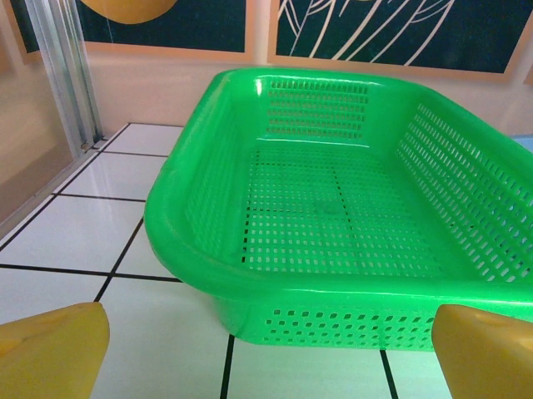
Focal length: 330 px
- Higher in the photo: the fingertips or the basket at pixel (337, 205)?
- The basket at pixel (337, 205).
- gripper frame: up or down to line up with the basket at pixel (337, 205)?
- Down.
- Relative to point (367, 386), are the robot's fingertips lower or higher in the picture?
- Higher.
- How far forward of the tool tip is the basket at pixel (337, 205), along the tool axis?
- Roughly 235 mm.
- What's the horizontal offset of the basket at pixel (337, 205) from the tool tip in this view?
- 72 mm to the right.
